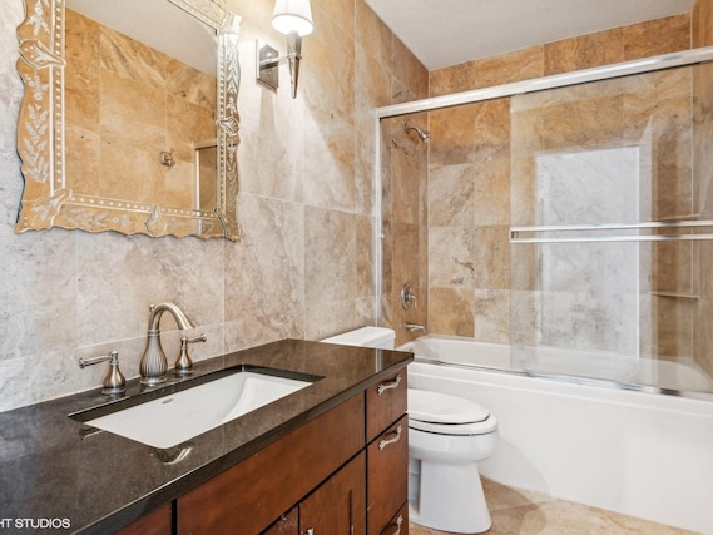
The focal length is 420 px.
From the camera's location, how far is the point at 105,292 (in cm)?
108

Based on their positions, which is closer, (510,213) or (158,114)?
(158,114)

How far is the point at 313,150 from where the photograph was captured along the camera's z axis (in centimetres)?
191

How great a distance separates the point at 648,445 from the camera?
1800 mm

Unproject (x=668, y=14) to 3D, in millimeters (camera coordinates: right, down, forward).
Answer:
(1857, -1506, 2428)

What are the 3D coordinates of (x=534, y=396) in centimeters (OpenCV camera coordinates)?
(89, 64, 205)

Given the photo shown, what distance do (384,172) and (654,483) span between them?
2.04 m

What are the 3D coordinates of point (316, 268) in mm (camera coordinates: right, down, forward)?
(-182, 5, 1909)

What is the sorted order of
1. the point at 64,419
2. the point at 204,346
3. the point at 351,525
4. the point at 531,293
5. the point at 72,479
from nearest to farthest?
the point at 72,479 → the point at 64,419 → the point at 351,525 → the point at 204,346 → the point at 531,293

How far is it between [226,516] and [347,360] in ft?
2.10

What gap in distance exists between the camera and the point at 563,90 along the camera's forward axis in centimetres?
217

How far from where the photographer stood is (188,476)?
62 centimetres

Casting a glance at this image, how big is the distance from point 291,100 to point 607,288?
1.98 meters

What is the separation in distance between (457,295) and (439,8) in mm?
1815

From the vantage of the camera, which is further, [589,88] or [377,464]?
[589,88]

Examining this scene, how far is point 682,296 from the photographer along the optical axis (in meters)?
2.13

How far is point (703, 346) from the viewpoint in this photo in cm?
192

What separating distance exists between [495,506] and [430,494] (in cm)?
36

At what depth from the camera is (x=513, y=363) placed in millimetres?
2434

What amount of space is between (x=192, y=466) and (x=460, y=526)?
1515 millimetres

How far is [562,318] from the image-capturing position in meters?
2.45

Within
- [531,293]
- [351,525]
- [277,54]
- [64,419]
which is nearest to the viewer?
[64,419]

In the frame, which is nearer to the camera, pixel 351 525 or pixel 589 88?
pixel 351 525
